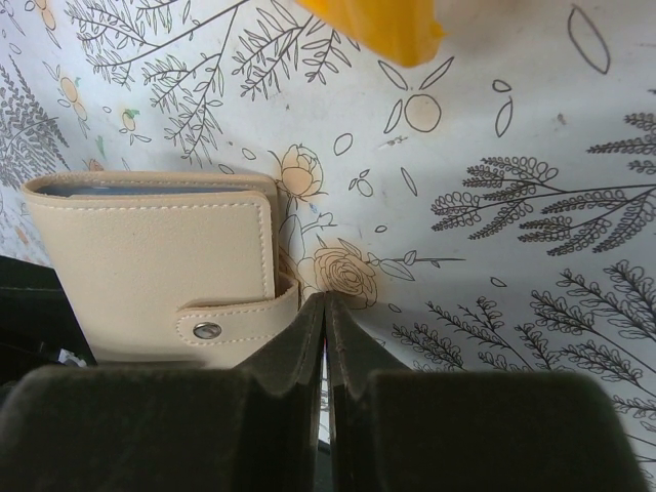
Tell which is farther away: pixel (64, 357) or pixel (401, 162).
=> Pixel (64, 357).
Does pixel (576, 268) lie beyond 5 centimetres of the camera? True or false?
=> True.
Camera distance of pixel (160, 128)? Use centimetres.
=> 15.9 centimetres.
is pixel (597, 306) closer than 5.2 centimetres to the camera
True or false?
=> False.
I'm wondering how far pixel (597, 306) is from pixel (401, 162). Use centimetres.
=> 5.9 centimetres.
